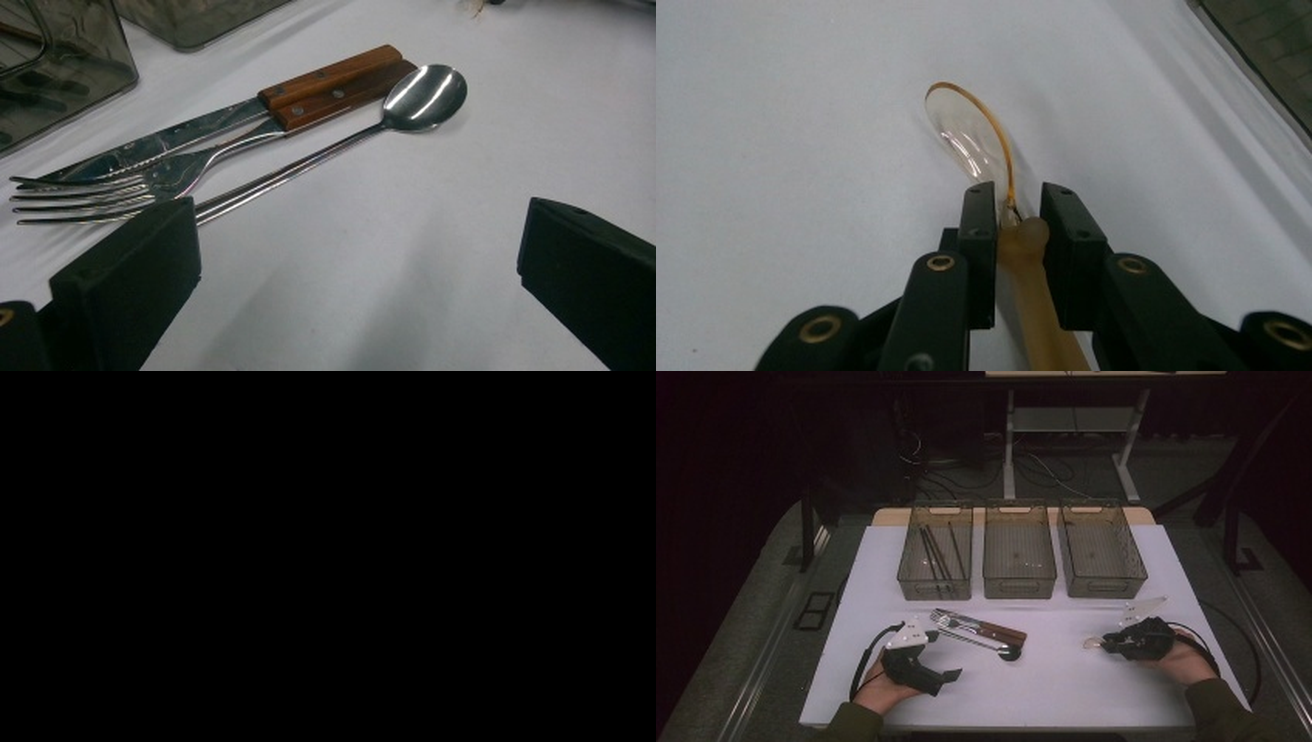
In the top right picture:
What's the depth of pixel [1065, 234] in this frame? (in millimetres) ~74 mm.
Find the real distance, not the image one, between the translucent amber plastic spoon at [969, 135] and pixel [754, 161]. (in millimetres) ~74 mm.
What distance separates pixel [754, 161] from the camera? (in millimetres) ~114 mm.
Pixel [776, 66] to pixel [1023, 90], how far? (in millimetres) ~93 mm.
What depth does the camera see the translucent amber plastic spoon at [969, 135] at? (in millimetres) ~120 mm.
